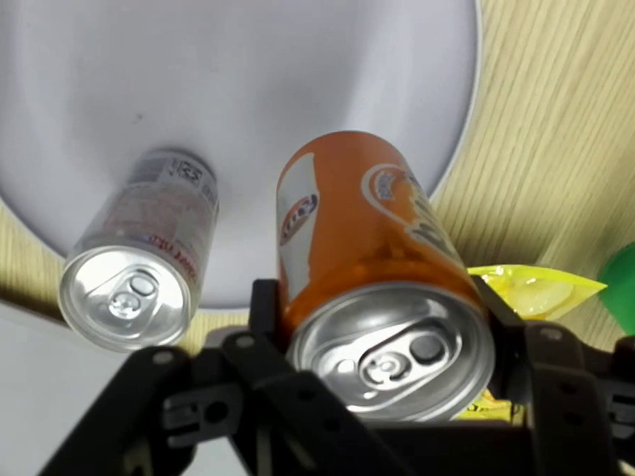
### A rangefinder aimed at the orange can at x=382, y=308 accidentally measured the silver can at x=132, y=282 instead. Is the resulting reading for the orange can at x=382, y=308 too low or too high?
Too high

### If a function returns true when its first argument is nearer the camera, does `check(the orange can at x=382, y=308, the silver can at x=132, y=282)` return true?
Yes

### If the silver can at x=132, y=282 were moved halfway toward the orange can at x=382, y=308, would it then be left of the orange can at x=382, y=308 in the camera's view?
Yes

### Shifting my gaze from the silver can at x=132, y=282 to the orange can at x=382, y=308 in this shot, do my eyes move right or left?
Right

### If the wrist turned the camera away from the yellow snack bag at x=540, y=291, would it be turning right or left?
Left

